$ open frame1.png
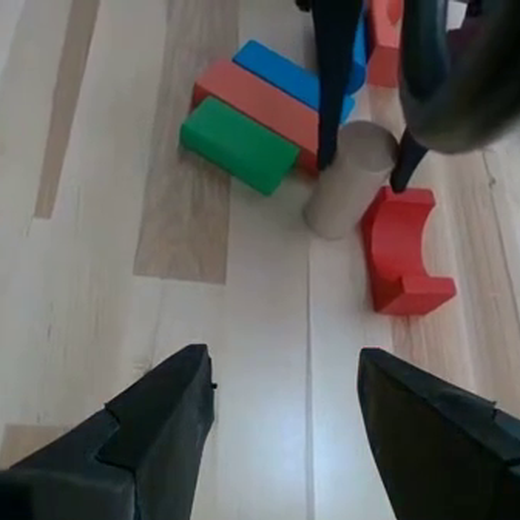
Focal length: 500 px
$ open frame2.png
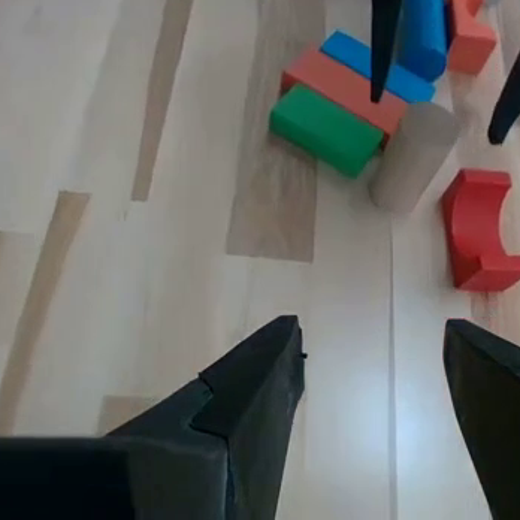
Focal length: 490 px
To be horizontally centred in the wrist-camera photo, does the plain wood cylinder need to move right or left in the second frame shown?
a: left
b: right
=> a: left
